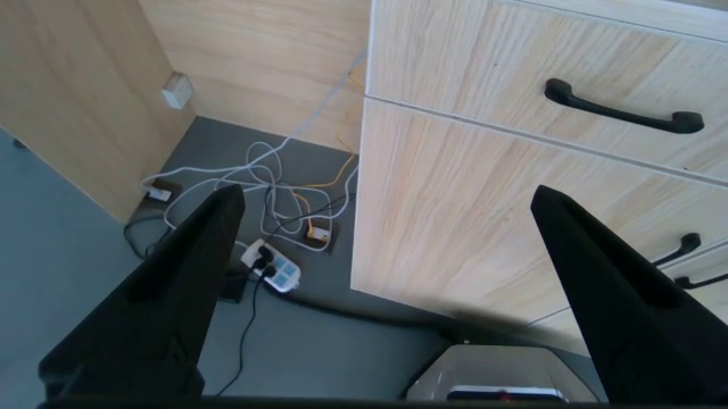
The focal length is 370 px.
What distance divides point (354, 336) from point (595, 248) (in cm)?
89.7

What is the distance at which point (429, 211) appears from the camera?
0.533 meters

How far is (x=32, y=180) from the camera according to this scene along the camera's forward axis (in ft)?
3.456

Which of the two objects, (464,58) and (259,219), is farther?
(259,219)

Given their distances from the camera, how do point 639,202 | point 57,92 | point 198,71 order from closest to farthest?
point 639,202 → point 57,92 → point 198,71

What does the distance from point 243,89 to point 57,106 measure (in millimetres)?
419

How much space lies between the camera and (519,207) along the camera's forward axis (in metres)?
0.472

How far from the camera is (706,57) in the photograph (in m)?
0.264

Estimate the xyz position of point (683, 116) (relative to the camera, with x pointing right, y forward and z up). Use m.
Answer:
(0.254, 0.301, 0.073)

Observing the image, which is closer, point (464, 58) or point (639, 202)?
point (464, 58)

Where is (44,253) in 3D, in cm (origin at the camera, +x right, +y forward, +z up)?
(-82.5, 96.4, -11.9)

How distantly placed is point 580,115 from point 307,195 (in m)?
0.836

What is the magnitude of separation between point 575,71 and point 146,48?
1.001 m

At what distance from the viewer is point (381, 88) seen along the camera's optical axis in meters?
0.361

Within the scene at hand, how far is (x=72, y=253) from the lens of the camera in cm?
96.9

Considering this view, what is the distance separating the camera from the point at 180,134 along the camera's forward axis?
1129 millimetres

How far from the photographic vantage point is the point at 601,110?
0.999 feet

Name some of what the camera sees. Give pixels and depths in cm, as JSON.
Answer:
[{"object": "drawer fronts", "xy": [513, 194], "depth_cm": 45.4}]
